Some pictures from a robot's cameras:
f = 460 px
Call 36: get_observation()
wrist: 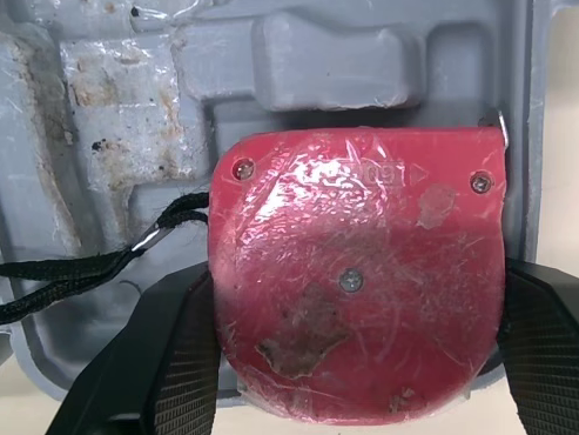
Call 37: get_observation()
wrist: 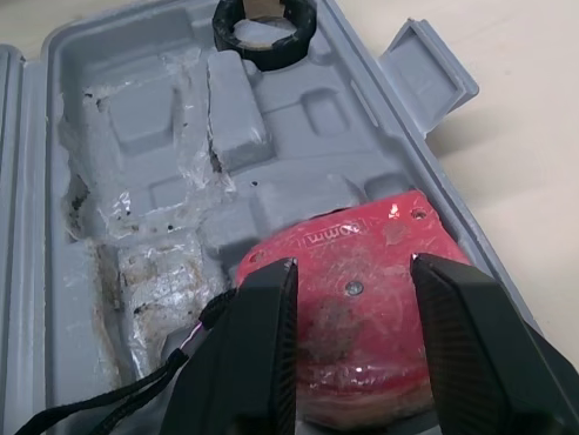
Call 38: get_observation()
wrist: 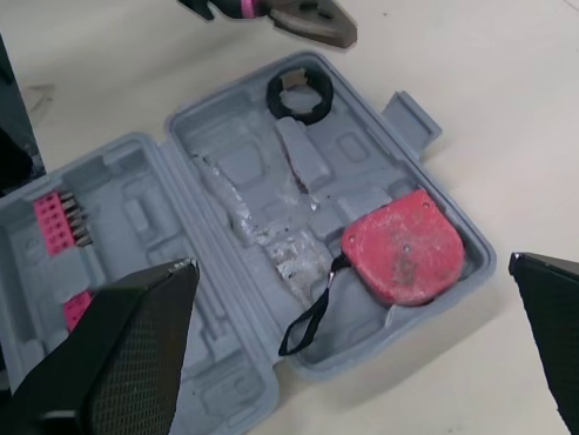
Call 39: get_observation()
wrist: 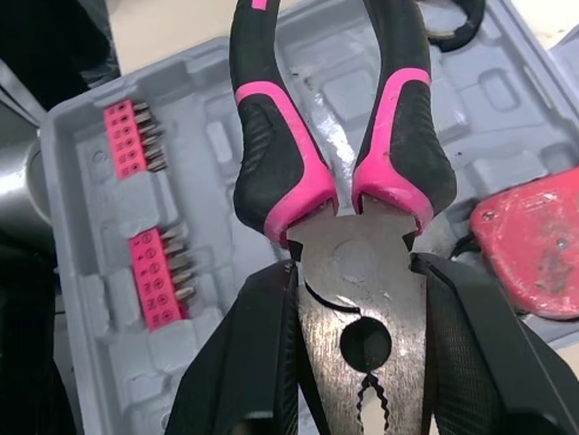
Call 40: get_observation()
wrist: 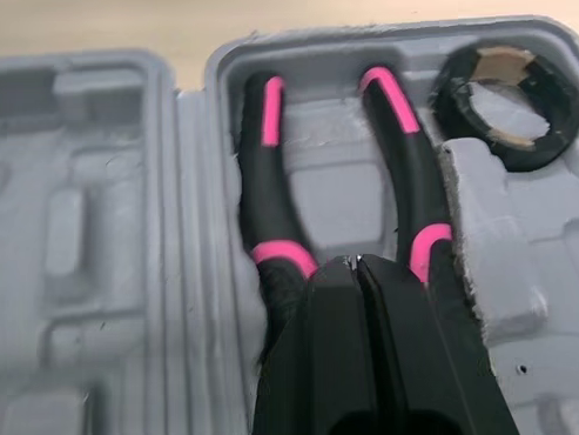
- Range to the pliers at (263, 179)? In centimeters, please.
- 12.2 centimetres.
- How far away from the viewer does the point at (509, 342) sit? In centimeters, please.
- 10.9 centimetres.
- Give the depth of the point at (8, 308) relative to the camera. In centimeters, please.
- 11.9 centimetres.
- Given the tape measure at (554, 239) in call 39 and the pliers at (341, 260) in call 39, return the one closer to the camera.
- The pliers.
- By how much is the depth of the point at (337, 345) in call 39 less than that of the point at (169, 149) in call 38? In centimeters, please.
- 23.2 centimetres.
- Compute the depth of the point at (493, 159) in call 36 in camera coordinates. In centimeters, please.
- 8.5 centimetres.
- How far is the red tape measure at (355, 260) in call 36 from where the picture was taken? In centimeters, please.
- 8.7 centimetres.
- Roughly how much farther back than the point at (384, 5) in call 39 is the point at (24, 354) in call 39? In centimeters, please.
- 15.2 centimetres.
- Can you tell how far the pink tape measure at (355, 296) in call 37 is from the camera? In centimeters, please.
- 10.9 centimetres.
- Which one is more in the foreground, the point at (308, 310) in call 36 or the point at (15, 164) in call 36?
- The point at (308, 310) in call 36.
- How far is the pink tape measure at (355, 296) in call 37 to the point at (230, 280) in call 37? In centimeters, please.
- 4.7 centimetres.
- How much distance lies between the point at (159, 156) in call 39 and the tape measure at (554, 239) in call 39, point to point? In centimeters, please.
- 19.2 centimetres.
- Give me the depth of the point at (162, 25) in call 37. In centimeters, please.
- 21.4 centimetres.
